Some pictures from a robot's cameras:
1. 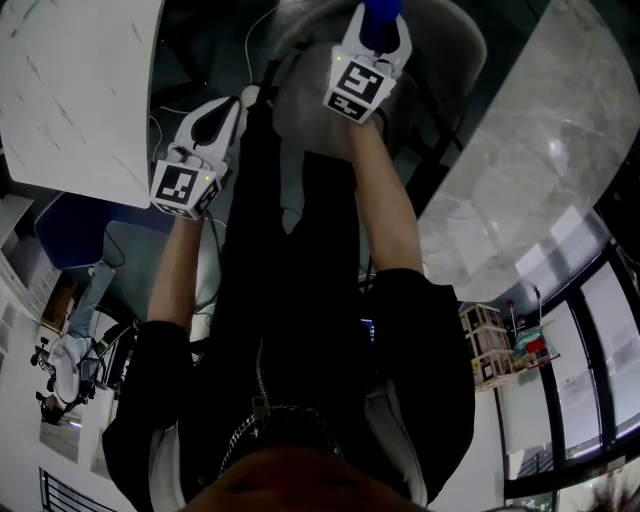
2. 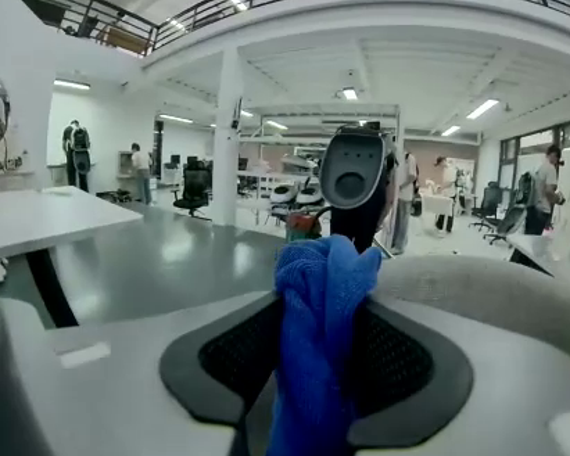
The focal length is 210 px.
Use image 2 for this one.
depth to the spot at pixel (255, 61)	2.9m
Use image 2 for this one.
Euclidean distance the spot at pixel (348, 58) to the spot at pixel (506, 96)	3.0m
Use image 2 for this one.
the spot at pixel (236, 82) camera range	2.3m
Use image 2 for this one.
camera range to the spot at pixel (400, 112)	1.7m
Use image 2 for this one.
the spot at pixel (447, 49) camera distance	1.6m
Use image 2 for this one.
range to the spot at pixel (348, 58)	2.4m
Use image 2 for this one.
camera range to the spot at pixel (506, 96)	2.0m
